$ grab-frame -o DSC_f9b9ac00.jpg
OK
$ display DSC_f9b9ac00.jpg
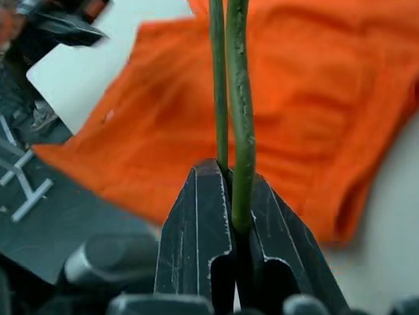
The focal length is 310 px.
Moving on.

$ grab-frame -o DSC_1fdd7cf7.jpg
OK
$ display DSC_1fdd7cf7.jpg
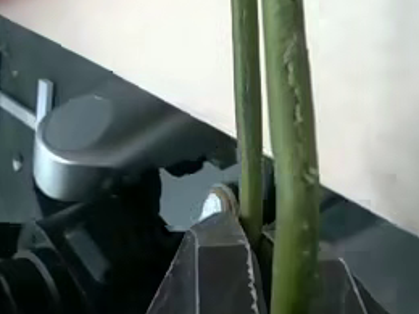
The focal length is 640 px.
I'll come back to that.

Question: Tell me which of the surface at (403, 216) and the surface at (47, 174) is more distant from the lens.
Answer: The surface at (47, 174)

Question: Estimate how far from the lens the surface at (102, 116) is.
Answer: 46.8 cm

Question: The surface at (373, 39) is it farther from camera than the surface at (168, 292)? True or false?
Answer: True

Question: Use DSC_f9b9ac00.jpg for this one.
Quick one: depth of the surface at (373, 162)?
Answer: 18.9 cm

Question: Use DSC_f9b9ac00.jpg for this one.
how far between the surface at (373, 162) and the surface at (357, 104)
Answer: 4.6 cm

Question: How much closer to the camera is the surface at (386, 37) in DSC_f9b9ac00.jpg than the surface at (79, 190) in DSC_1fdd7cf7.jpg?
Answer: 21.9 cm

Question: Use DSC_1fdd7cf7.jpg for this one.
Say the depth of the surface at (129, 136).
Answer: 46.0 cm

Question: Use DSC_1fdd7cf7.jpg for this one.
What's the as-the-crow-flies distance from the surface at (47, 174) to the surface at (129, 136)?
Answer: 6.5 cm

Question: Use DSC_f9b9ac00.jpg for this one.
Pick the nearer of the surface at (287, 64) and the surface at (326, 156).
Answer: The surface at (326, 156)

